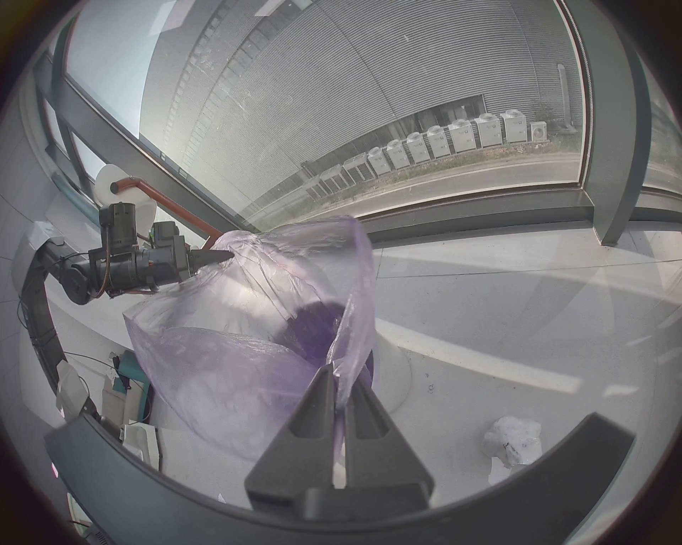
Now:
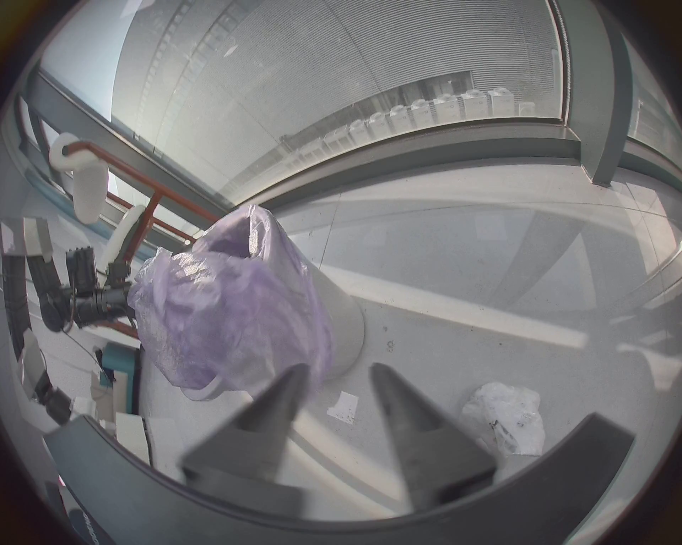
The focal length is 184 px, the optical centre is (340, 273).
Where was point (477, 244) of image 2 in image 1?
[501, 308]
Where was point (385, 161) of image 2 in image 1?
[425, 225]
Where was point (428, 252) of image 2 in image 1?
[463, 314]
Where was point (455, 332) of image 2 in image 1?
[481, 379]
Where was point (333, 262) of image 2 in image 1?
[380, 314]
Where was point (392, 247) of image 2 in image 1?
[432, 306]
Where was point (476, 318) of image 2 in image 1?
[497, 369]
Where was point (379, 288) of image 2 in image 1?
[422, 342]
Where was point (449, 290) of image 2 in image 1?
[478, 346]
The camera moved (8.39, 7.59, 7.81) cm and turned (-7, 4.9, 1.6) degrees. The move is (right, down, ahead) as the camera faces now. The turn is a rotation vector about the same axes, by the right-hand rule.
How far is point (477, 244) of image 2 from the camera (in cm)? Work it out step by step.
Match in image 1: (501, 308)
Lens distortion: too large to triangulate
Estimated depth ≈ 27.1 cm
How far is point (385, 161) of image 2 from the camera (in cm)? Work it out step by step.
Match in image 1: (425, 225)
Lens distortion: too large to triangulate
Estimated depth ≈ 41.1 cm
